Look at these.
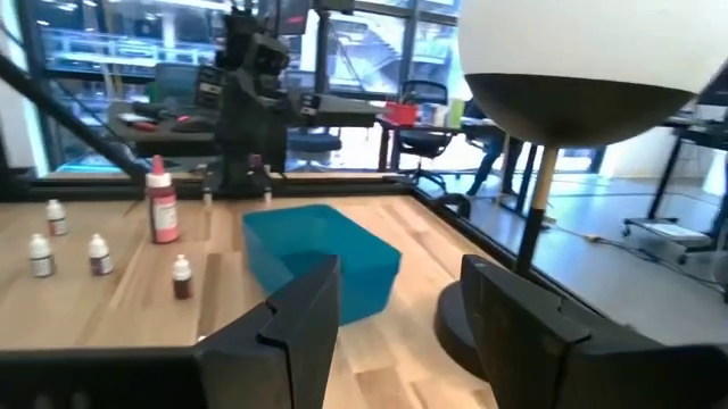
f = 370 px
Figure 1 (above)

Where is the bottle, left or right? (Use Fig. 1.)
left
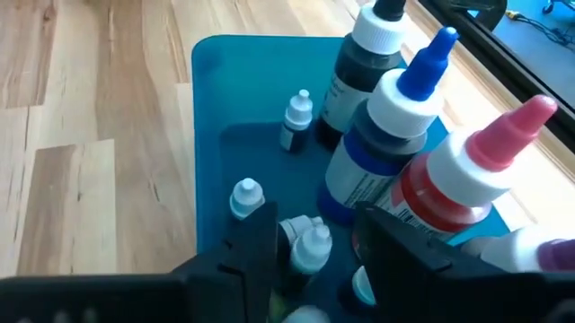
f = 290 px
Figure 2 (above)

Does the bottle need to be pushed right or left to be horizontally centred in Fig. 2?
left
